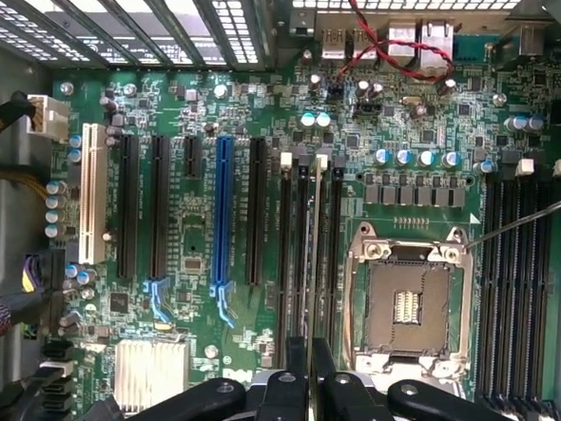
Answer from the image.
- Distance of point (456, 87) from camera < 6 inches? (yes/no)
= No.
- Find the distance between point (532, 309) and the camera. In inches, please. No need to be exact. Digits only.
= 9
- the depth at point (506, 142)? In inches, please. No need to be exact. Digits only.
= 9
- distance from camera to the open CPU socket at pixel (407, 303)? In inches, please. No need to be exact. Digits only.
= 9
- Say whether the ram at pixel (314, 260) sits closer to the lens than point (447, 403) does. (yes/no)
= No.
